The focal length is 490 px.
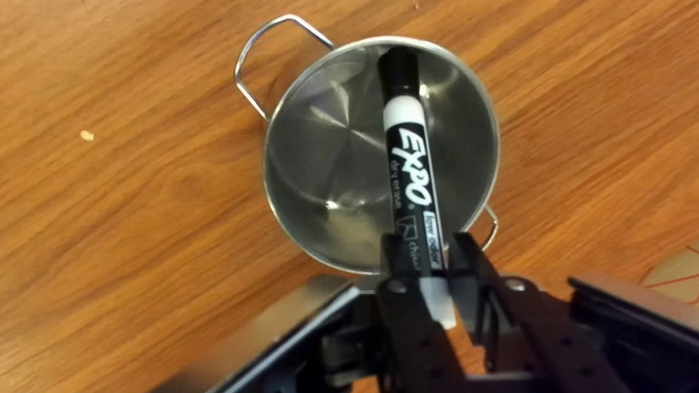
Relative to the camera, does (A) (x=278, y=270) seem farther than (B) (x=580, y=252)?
No

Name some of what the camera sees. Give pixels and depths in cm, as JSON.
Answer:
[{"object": "tilted marker", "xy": [414, 170], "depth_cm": 18.0}]

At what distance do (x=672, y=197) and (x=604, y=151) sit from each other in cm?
6.8

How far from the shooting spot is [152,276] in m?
0.255

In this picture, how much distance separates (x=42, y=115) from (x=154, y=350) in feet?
0.444

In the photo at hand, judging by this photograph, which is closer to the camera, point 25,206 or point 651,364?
point 651,364

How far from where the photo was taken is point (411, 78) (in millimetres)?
194

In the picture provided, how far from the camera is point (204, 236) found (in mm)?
254

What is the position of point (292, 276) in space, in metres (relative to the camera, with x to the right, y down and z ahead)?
(-0.032, 0.045, 0.274)

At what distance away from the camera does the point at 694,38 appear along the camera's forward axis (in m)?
0.274

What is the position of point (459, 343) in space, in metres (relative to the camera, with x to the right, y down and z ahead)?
(0.072, 0.097, 0.320)

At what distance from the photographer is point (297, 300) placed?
120 mm

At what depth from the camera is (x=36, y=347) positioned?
0.254m

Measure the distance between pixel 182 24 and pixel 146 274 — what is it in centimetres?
12.6

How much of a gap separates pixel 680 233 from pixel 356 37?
0.259m

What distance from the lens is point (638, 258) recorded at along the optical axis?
1.075 feet

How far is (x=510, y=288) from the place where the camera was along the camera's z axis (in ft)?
0.417

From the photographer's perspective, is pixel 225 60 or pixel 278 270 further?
pixel 278 270
